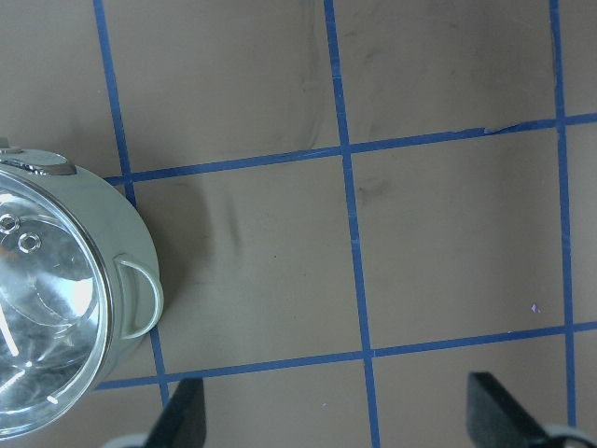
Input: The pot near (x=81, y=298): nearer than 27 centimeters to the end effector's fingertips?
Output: No.
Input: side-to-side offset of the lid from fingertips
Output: Left by 26.6 centimeters.
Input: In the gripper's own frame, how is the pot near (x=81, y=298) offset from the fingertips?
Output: Left by 23.6 centimeters, then down by 4.3 centimeters, then forward by 27.6 centimeters.
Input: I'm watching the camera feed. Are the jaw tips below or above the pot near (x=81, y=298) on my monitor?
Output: Below.
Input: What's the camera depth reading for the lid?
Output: About 43.9 centimeters.
